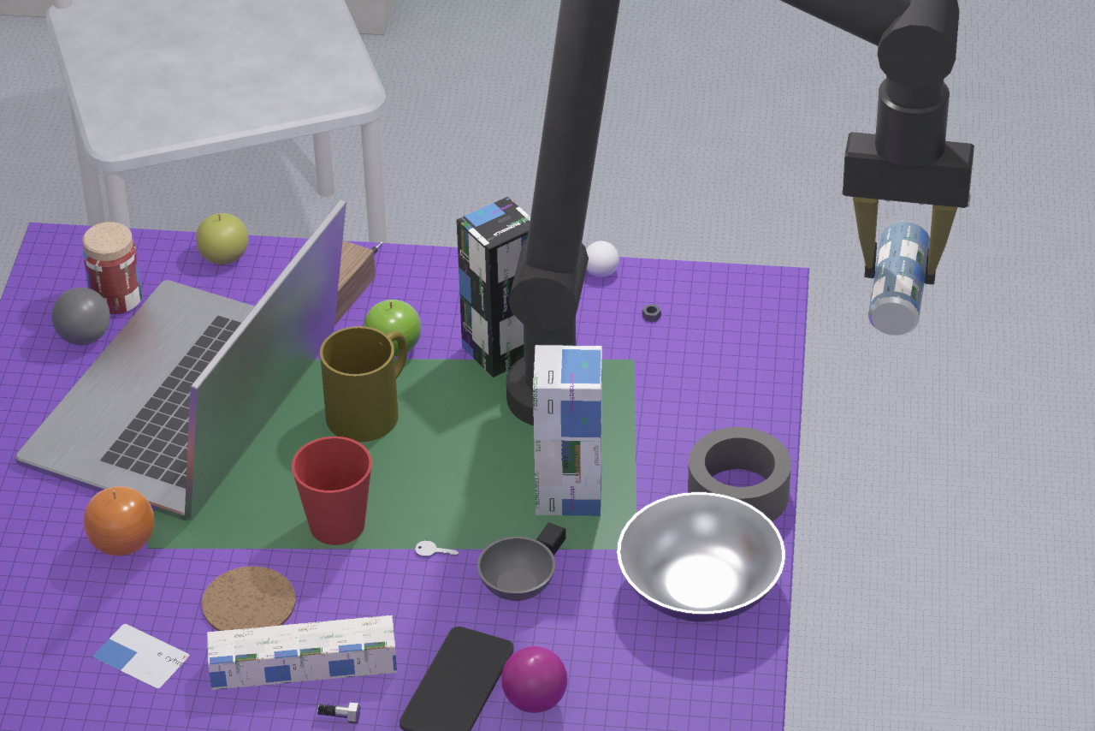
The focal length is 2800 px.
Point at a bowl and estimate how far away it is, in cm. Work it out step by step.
Pixel: (516, 567)
Opposite edges: (477, 568), (554, 568)
Size in pixels = 554 - 477 = 77 px
Actual size ≈ 8.1 cm
Depth = focal length * actual size / size in pixels = 2800 * 8.1 / 77 = 294.5 cm
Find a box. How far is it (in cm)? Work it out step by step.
Pixel: (490, 283)
Opposite edges: (493, 203), (493, 377)
Size in pixels = 377 - 203 = 174 px
Actual size ≈ 20.6 cm
Depth = focal length * actual size / size in pixels = 2800 * 20.6 / 174 = 331.5 cm
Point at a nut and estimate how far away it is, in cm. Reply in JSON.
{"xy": [651, 312], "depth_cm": 328.0}
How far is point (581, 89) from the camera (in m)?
2.835
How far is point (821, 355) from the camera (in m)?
4.330
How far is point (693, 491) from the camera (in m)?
3.025
